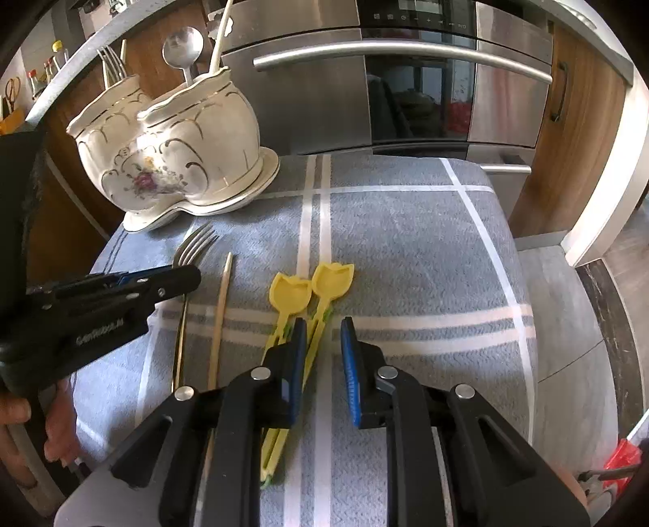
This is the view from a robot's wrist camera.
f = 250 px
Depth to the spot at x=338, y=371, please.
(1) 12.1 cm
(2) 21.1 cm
1
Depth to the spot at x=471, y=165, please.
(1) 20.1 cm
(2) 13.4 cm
1
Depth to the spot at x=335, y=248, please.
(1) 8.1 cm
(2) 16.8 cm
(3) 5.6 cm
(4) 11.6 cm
2
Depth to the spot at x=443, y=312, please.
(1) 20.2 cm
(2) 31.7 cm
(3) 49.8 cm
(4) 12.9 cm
4
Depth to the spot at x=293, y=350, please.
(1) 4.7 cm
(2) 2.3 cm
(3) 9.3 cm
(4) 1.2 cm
3
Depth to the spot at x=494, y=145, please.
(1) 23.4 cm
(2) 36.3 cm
2
